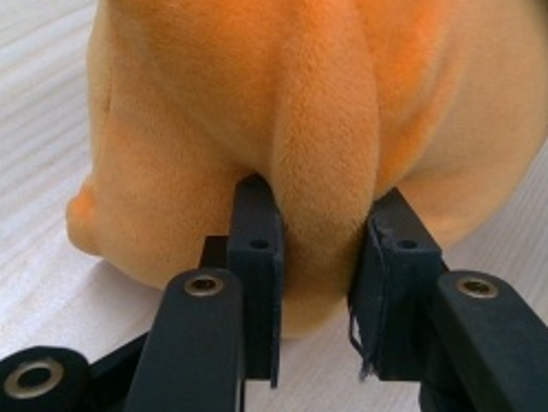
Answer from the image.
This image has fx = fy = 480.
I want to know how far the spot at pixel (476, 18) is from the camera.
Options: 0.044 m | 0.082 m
0.082 m
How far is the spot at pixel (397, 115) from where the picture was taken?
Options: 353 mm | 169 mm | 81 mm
81 mm
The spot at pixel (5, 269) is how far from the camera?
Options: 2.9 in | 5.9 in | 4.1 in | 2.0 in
5.9 in
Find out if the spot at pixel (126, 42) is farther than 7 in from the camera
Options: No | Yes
No
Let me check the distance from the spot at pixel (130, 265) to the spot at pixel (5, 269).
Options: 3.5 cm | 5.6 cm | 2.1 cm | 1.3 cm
5.6 cm
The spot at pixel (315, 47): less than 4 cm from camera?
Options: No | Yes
No
